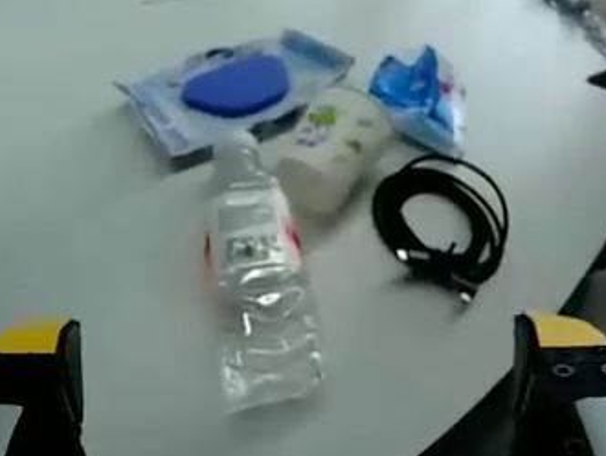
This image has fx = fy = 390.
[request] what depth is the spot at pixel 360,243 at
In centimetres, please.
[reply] 27.8 centimetres
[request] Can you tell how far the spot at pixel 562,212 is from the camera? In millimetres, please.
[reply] 336 millimetres
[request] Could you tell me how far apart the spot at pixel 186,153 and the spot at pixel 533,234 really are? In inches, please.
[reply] 12.1 inches
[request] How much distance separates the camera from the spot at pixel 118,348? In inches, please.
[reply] 8.1 inches
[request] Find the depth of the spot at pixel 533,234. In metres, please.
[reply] 0.312 metres
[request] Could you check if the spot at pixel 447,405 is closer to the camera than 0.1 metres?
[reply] No
